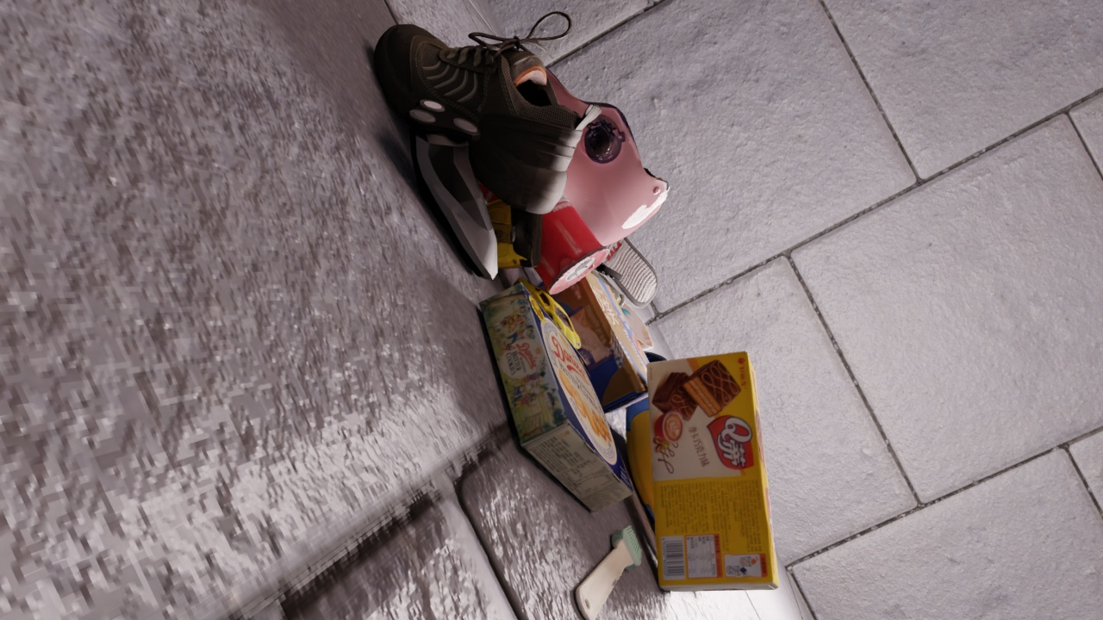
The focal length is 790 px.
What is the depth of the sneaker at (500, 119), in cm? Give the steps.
Opposite edges: (384, 33), (565, 185)
Physical size parallel to the image plane ≈ 20.5 cm
Size in pixels = √((565 - 384)² + (185 - 33)²) = 236 px
Depth = focal length × physical size / size in pixels = 790 × 20.5 / 236 = 68.6 cm
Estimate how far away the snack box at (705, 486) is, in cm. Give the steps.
Opposite edges: (702, 356), (719, 589)
Physical size parallel to the image plane ≈ 23.8 cm
Size in pixels = √((719 - 702)² + (589 - 356)²) = 234 px
Depth = focal length × physical size / size in pixels = 790 × 23.8 / 234 = 80.4 cm
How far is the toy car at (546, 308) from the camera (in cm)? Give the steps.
Opposite edges: (519, 278), (581, 346)
Physical size parallel to the image plane ≈ 8.9 cm
Size in pixels = √((581 - 519)² + (346 - 278)²) = 92 px
Depth = focal length × physical size / size in pixels = 790 × 8.9 / 92 = 76.4 cm
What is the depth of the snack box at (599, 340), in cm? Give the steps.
Opposite edges: (585, 276), (639, 399)
Physical size parallel to the image plane ≈ 15.8 cm
Size in pixels = √((639 - 585)² + (399 - 276)²) = 134 px
Depth = focal length × physical size / size in pixels = 790 × 15.8 / 134 = 93.1 cm
